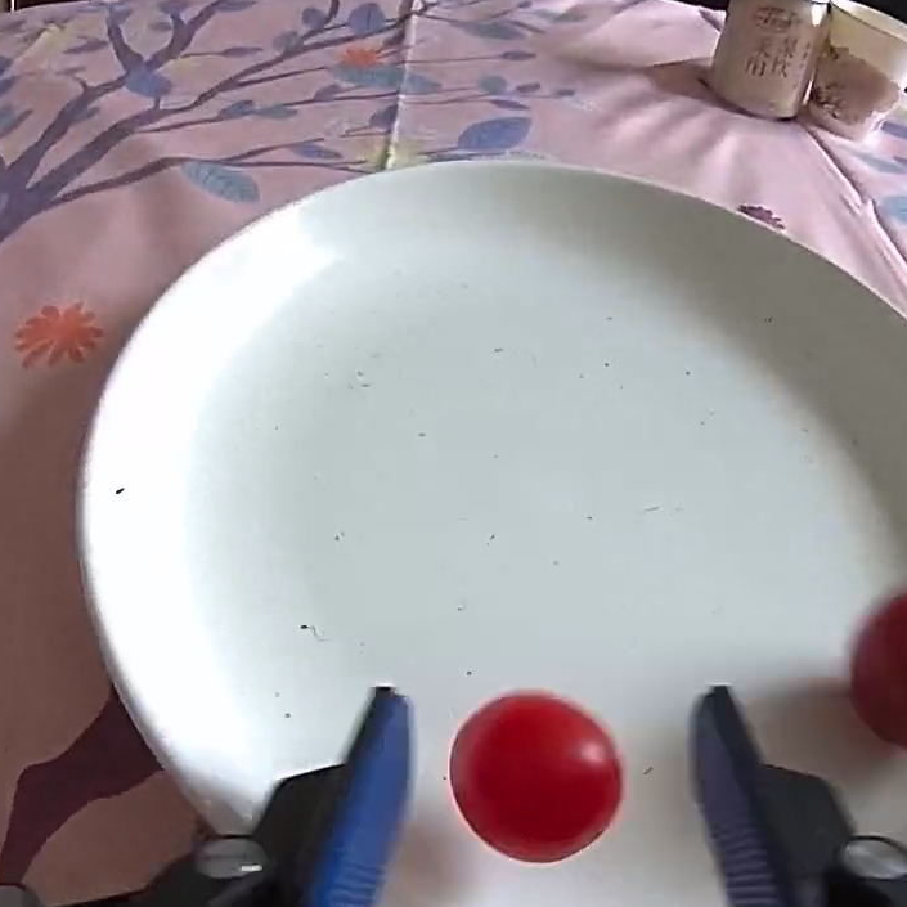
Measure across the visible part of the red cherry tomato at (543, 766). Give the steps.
True size: about 2.3 cm
Edge pixels: (476, 835), (593, 717)
Size in the image = sqrt((593 - 476)^2 + (835 - 717)^2) = 166 px
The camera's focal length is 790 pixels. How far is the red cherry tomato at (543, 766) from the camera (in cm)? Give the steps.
Depth = focal length * true size / size in the image = 790 * 2.3 / 166 = 10.9 cm
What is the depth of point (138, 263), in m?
0.25
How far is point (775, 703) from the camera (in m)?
0.18
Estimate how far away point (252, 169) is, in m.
0.30
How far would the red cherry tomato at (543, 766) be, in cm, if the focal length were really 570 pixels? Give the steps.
Depth = focal length * true size / size in the image = 570 * 2.3 / 166 = 7.9 cm
